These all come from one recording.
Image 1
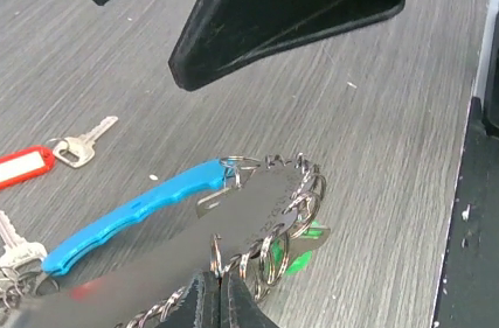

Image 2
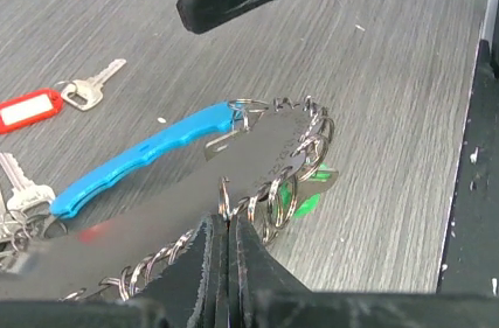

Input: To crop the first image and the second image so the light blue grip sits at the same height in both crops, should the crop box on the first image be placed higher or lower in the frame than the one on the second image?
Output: lower
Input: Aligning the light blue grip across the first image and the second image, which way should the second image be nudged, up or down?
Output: down
